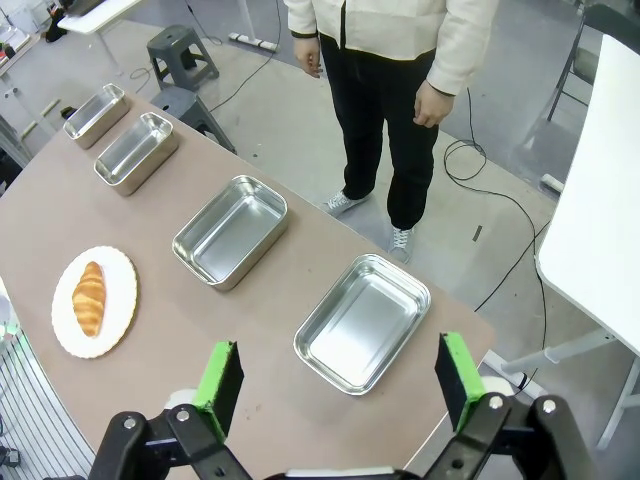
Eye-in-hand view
the spot at 588,446 depth estimate - 1048 mm
the spot at 370,110 camera distance - 1097 mm
the spot at 603,425 depth from viewpoint - 1071 mm
depth reading for the spot at 549,169 - 1641 mm
